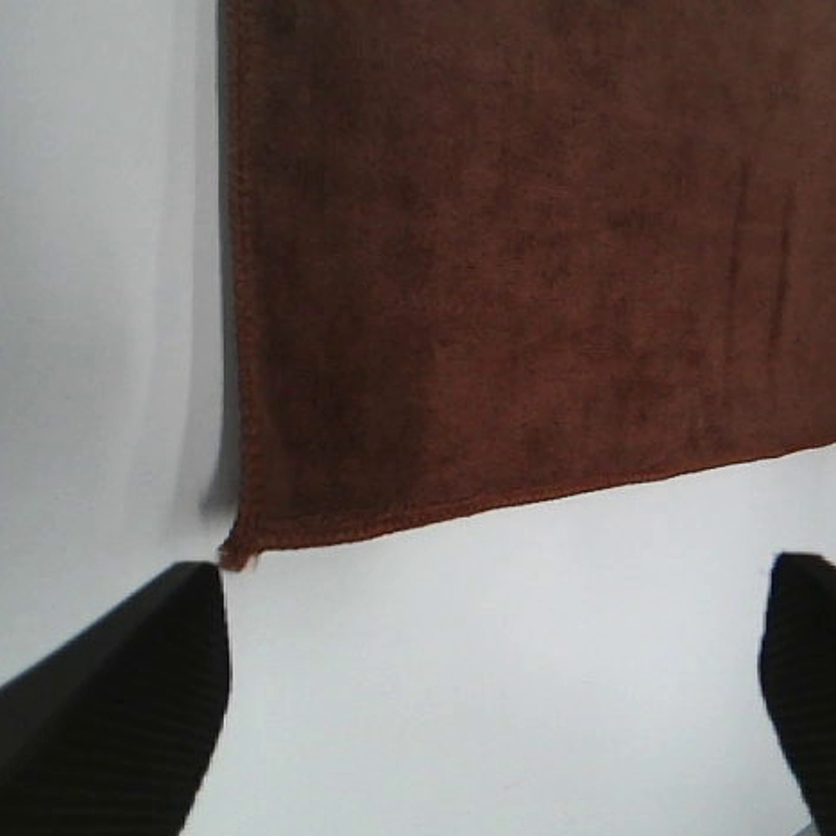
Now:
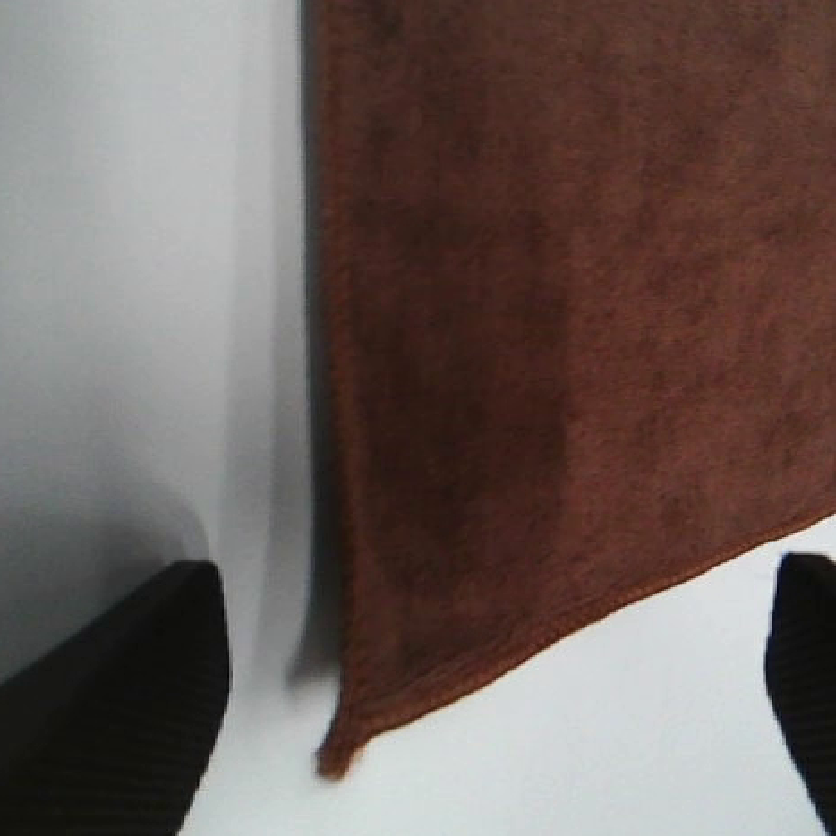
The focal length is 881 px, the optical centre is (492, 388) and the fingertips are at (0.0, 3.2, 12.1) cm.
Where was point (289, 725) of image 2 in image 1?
[201, 538]
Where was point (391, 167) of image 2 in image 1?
[285, 127]
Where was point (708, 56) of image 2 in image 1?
[552, 79]
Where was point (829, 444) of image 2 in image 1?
[682, 411]
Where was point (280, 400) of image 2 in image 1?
[196, 295]
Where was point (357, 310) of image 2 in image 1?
[257, 229]
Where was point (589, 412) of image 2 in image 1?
[456, 342]
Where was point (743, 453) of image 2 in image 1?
[599, 403]
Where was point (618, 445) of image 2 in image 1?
[482, 374]
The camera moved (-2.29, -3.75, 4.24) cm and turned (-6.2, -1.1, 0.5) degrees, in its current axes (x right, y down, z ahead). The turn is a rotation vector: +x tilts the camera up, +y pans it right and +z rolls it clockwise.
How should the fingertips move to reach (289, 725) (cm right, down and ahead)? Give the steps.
Match in image 1: (201, 538)
Lens distortion: small
Corrected for the turn = (201, 538) rotated by (6.2, 1.1, -0.5) degrees = (224, 443)
Shift in y = 443 − 725 = -282 px
Pixels from centre = 443 − 388 = 55 px
Depth = (focal length × move down − pixels from centre × move ahead) ÷ shift = (881 × (-3.75) − 55 × 4.24) ÷ (-282) = (-3303.75 − 233.2) ÷ (-282) = -3536.95 ÷ (-282) = 12.5 cm
Right of the camera = (x − centre x) × depth ÷ focal length = (289 − 492) × 12.5 ÷ 881 = -2.9 cm
Down from the camera = (y − centre y) × depth ÷ focal length = (725 − 388) × 12.5 ÷ 881 = 4.8 cm
Offset = (right, down, depth) − fingertips = (-2.9, 4.8, 12.5) − (0.0, 3.2, 12.1) = (-2.9, 1.6, 0.4) cm
Between the fingers? maybe
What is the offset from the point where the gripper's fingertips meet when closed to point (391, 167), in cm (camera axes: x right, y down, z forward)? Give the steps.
Match in image 1: (285, 127)
Lens distortion: small
Corrected for the turn = (285, 127) rotated by (6.2, 1.1, -0.5) degrees = (292, 23)
Shift in y = 23 − 167 = -144 px
Pixels from centre = 23 − 388 = -365 px
Depth = (focal length × move down − pixels from centre × move ahead) ÷ shift = (881 × (-3.75) − (-365) × 4.24) ÷ (-144) = (-3303.75 − (-1547.6)) ÷ (-144) = -1756.15 ÷ (-144) = 12.2 cm
Right of the camera = (x − centre x) × depth ÷ focal length = (391 − 492) × 12.2 ÷ 881 = -1.4 cm
Down from the camera = (y − centre y) × depth ÷ focal length = (167 − 388) × 12.2 ÷ 881 = -3.1 cm
Offset = (right, down, depth) − fingertips = (-1.4, -3.1, 12.2) − (0.0, 3.2, 12.1) = (-1.4, -6.3, 0.1) cm
Between the fingers? no
